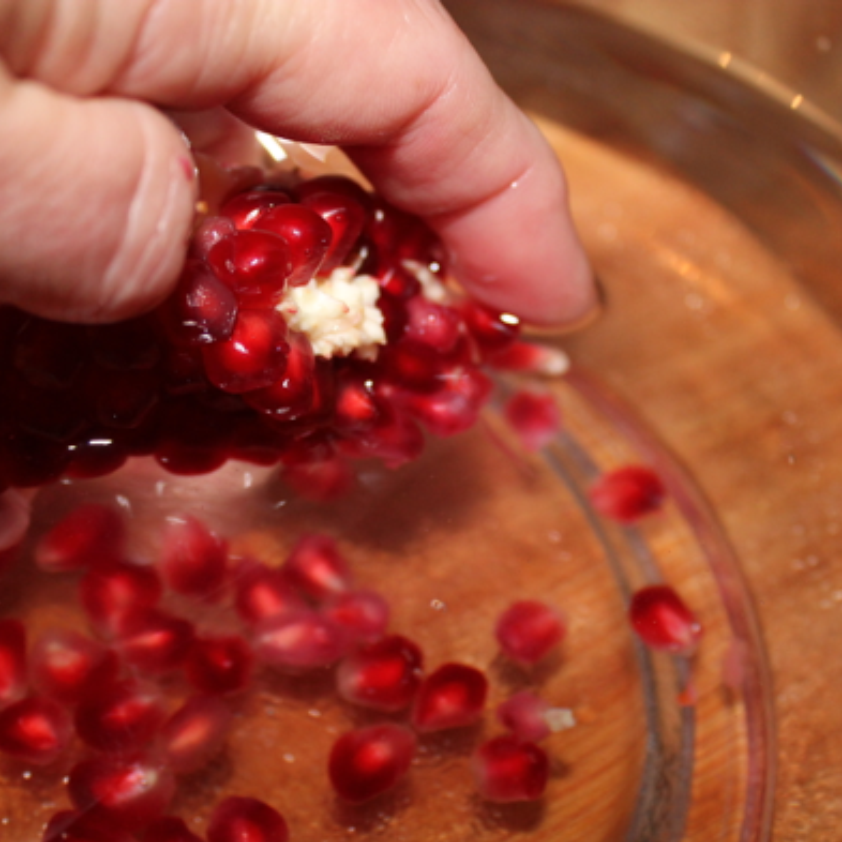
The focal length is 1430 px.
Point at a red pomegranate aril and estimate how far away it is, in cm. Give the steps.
Pixel: (121, 789)
Edges: (67, 783), (174, 795)
Size in pixels = sqrt((174 - 67)**2 + (795 - 783)**2) = 108 px
Real size ~ 1.1 cm
Depth = focal length * real size / size in pixels = 1430 * 1.1 / 108 = 14.6 cm
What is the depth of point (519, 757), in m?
0.15
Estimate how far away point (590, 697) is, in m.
0.17
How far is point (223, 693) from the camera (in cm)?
15.4
